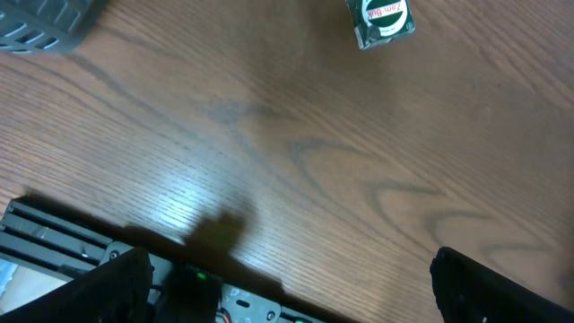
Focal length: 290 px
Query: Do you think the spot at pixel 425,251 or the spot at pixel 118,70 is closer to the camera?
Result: the spot at pixel 118,70
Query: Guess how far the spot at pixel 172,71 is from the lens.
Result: about 321 mm
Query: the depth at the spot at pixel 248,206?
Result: about 346 mm
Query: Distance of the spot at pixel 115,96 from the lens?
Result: about 314 mm
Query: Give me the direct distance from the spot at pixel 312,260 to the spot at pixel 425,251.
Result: about 155 mm
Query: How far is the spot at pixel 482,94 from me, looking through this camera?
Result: about 381 mm
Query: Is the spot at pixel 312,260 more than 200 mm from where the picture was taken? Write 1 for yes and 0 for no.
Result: 1
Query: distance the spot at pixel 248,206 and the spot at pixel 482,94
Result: about 336 mm
